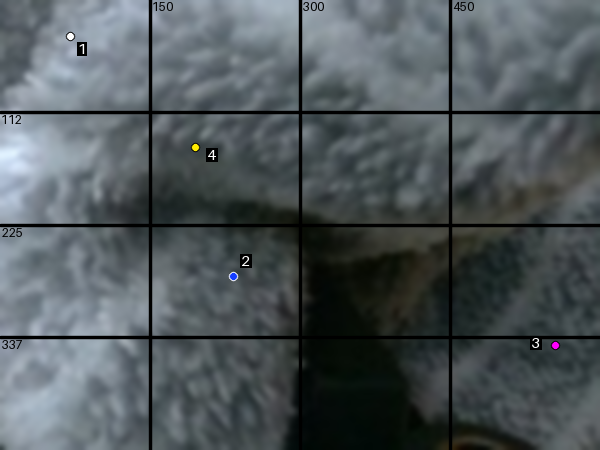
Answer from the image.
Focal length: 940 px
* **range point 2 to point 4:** 11 mm
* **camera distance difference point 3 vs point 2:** 36 mm
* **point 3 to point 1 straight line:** 65 mm
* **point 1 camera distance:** 75 mm
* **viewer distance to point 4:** 71 mm
